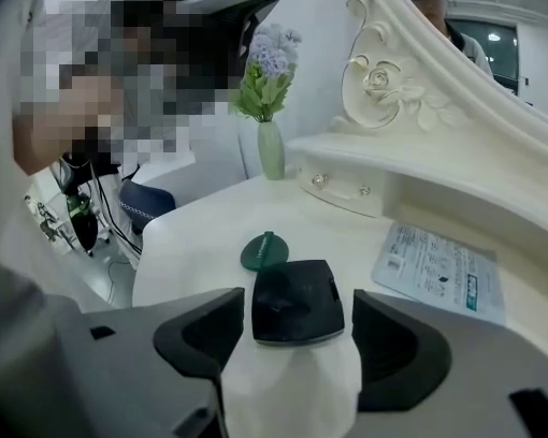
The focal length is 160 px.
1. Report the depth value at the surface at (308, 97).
33.4 centimetres.
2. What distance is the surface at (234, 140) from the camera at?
82.4 centimetres.
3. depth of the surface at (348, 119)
26.0 centimetres.
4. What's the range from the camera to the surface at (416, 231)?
16.1 centimetres.
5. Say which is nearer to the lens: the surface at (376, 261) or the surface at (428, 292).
The surface at (428, 292).
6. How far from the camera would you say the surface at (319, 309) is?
10.7 centimetres.
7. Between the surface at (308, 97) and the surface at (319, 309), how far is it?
43.5 centimetres.
